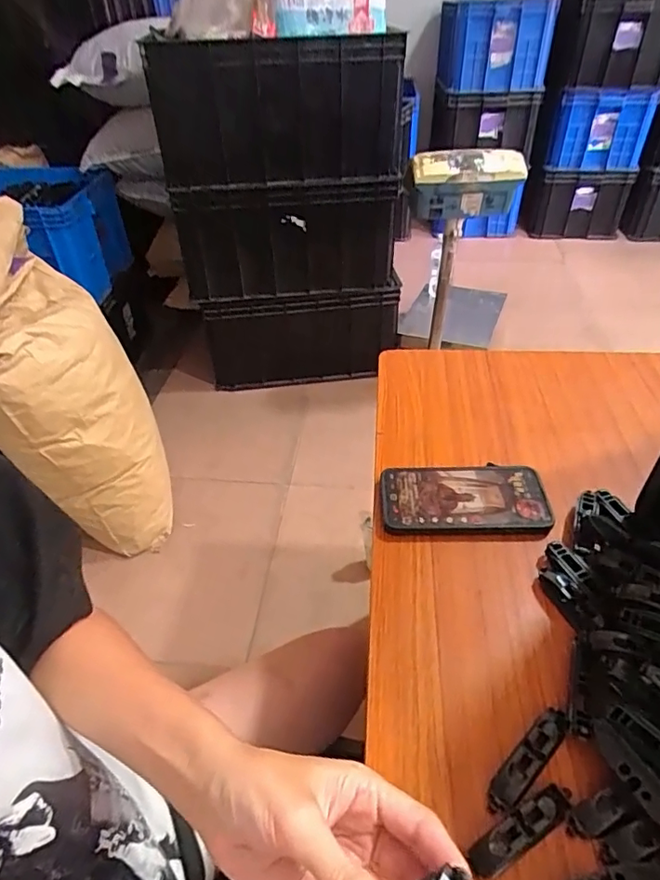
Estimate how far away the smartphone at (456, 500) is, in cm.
52.2
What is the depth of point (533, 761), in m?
0.34
